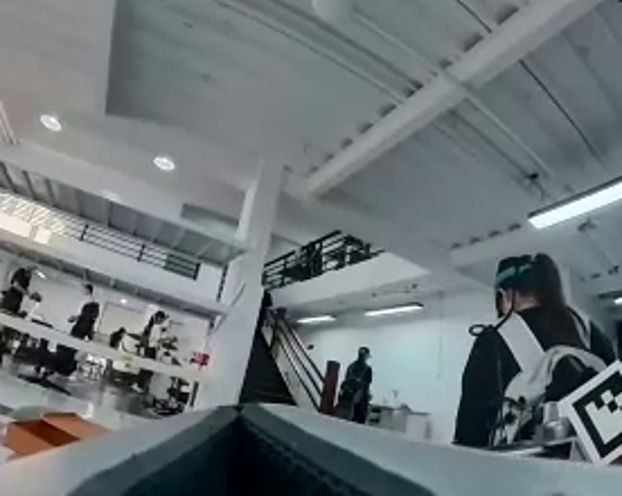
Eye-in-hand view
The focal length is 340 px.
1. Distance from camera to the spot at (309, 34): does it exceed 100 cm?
Yes.
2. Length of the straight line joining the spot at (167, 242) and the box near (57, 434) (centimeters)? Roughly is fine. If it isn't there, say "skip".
180
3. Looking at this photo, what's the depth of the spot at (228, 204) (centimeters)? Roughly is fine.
759
